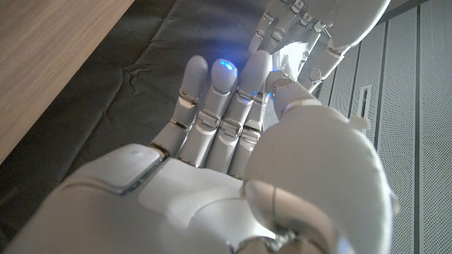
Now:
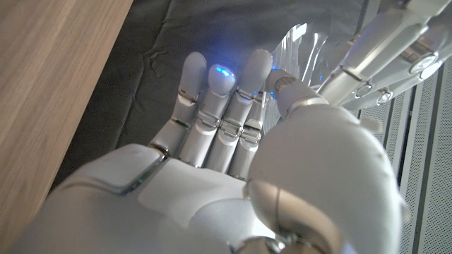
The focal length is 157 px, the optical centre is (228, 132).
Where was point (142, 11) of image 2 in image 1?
[129, 27]
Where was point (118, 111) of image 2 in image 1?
[82, 125]
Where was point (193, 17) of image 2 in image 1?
[182, 43]
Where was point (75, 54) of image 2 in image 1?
[43, 59]
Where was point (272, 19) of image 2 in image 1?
hidden
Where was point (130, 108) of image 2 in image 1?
[98, 122]
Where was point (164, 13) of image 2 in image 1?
[152, 33]
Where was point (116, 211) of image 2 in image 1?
on the gripper
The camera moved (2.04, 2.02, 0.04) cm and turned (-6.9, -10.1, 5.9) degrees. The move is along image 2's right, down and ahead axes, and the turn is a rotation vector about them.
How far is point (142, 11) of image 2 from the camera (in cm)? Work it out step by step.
Same point in image 1: (129, 27)
Lens distortion: small, but non-square pixels can throw off triangulation
Estimated depth ≈ 46.6 cm
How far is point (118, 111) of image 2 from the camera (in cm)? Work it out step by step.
Same point in image 1: (82, 125)
Lens distortion: small
Corrected for the turn = (82, 125) rotated by (6.9, 10.1, -5.9) degrees = (125, 120)
Shift in y = 120 - 111 = 9 px, too small to triangulate
Estimated depth ≈ 42.6 cm
